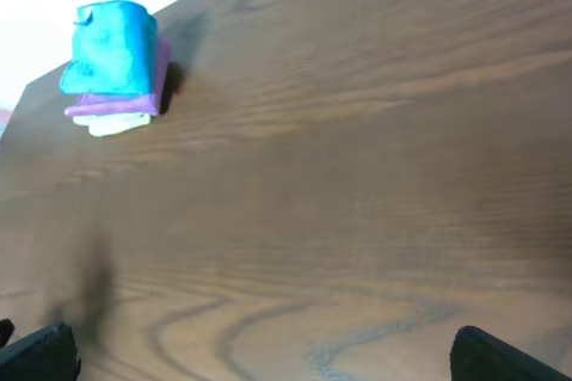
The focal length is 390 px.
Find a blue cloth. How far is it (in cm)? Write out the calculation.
Pixel: (110, 69)
Edges: (73, 47), (155, 49)
Size in the image = √((155 − 73)² + (49 − 47)²) = 82 px
Real size ≈ 11.1 cm
Depth = focal length × real size ÷ size in the image = 390 × 11.1 ÷ 82 = 52.8 cm
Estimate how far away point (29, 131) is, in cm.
84.9
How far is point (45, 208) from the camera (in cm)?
65.2
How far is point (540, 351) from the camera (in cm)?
22.4
